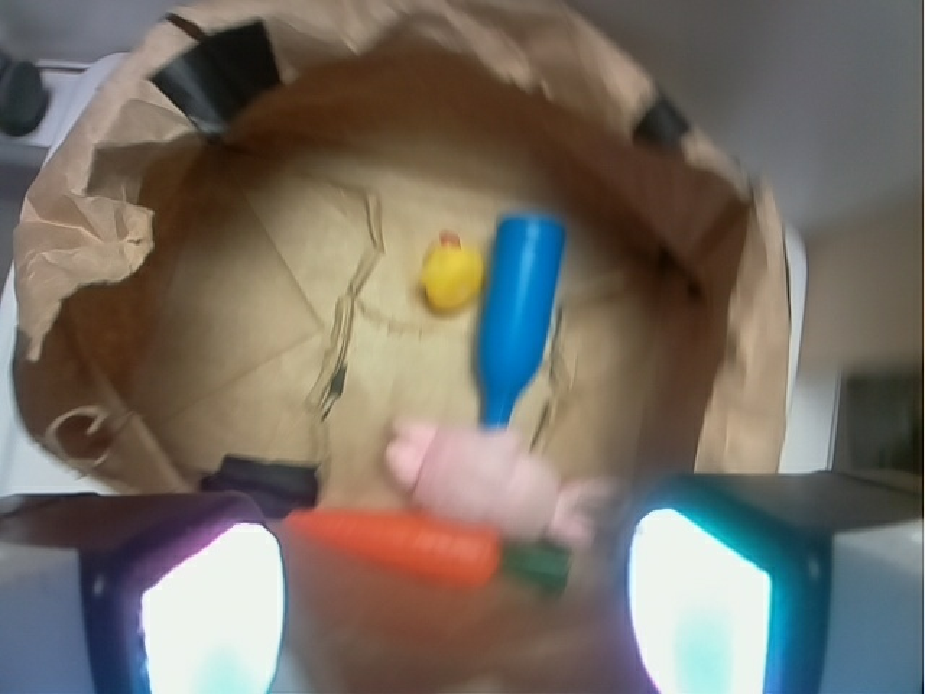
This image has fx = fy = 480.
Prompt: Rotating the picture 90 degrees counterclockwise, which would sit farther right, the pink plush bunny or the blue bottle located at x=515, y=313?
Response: the pink plush bunny

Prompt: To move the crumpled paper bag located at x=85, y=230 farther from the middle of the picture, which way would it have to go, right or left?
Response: left

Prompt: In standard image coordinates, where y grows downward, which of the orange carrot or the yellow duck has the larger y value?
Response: the orange carrot

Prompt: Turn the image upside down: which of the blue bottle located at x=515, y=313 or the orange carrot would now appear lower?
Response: the blue bottle

